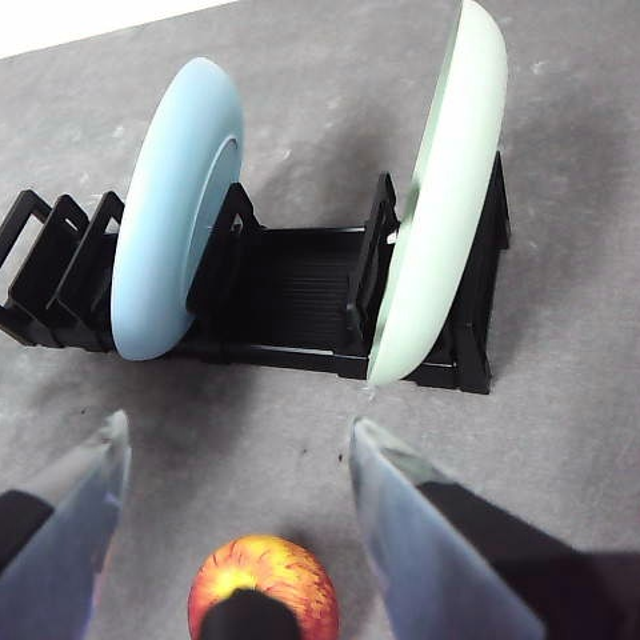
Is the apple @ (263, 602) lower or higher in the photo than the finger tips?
In the photo, the apple @ (263, 602) appears lower than the finger tips.
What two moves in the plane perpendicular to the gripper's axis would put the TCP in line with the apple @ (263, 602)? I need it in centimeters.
The gripper should go 1.1 cm to the right and 14.0 cm down.
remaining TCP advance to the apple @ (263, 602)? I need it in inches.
Around 3.4 in forward.
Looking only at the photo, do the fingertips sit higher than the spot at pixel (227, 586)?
Yes.
